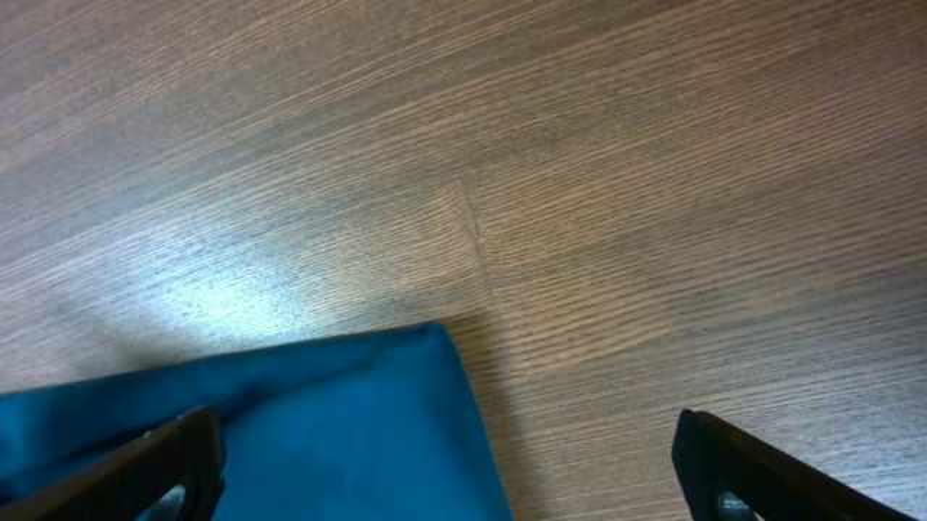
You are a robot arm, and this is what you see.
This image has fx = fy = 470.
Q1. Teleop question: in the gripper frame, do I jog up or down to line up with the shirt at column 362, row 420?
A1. Move down.

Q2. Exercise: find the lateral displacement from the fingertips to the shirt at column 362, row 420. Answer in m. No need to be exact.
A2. 0.05 meters left, roughly.

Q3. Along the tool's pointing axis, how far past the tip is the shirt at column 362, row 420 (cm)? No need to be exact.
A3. Roughly 10 centimeters.

